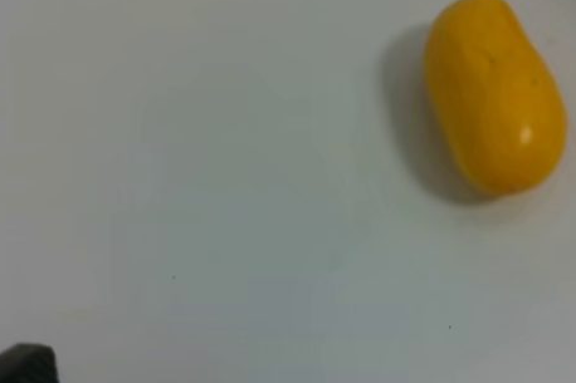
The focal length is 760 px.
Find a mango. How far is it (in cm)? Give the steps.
Position in the image: (494, 93)
Edge pixels: (456, 2), (531, 187)
Size in the image = √((531 - 456)² + (187 - 2)²) = 200 px
Physical size ≈ 10.2 cm
Distance = focal length × physical size / size in the image = 760 × 10.2 / 200 = 38.8 cm
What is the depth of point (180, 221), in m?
0.383
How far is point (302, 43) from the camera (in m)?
0.442
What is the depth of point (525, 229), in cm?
38.9
